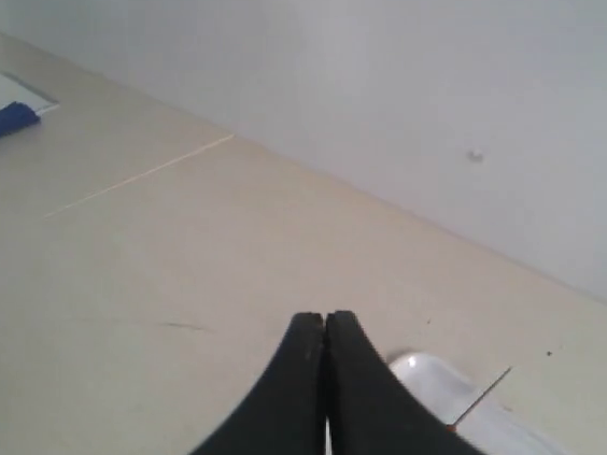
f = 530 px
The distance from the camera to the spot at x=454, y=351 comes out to 57.8 cm.
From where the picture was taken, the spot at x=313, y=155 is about 87.6 cm away.
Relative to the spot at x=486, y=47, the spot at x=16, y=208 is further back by 29.2 cm.
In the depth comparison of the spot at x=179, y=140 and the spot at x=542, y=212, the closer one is the spot at x=542, y=212.
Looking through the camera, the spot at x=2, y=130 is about 106.6 cm away.
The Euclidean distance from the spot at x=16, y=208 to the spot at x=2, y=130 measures 30.1 cm.
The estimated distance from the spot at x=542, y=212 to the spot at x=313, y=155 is 37.9 cm.
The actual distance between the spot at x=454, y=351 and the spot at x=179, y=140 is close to 66.9 cm.
